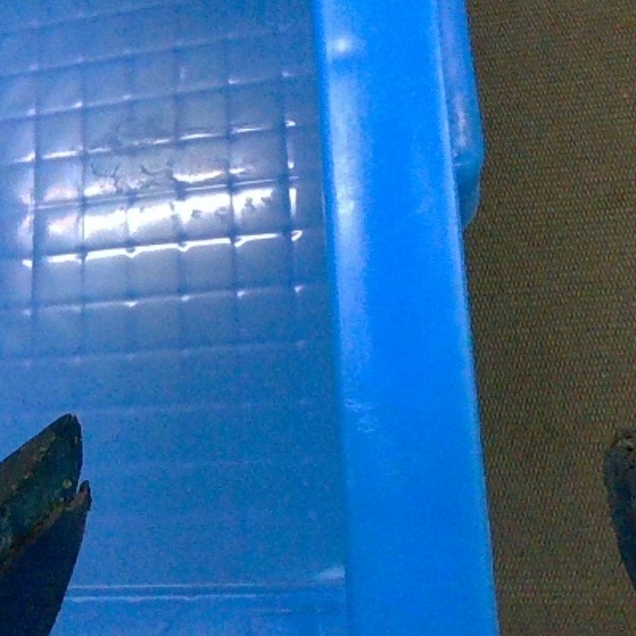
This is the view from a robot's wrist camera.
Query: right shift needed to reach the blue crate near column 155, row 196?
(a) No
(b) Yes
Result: (a) No
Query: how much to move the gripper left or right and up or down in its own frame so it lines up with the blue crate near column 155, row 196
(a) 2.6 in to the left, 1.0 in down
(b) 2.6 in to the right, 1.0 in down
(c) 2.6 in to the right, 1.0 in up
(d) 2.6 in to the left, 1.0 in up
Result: (a) 2.6 in to the left, 1.0 in down
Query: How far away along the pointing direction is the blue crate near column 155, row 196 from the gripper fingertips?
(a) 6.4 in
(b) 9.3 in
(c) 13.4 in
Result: (a) 6.4 in
